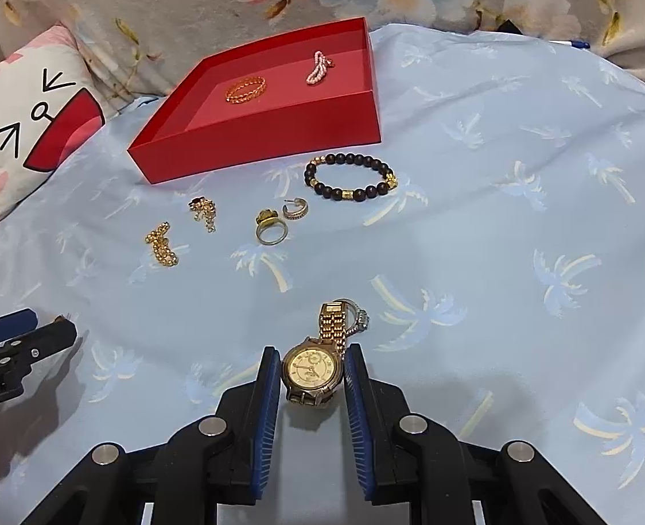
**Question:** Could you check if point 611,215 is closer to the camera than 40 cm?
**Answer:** yes

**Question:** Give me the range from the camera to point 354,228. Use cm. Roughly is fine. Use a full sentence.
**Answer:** Point 354,228 has a depth from the camera of 22 cm.

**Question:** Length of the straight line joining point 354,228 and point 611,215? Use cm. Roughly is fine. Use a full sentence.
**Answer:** Point 354,228 and point 611,215 sit about 18 cm from each other.

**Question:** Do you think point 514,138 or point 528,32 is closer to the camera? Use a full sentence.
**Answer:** Looking at point 514,138 and point 528,32, what sits nearer the lens is point 514,138.

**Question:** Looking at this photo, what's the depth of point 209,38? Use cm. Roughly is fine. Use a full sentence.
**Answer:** Looking through the camera, point 209,38 is about 50 cm away.

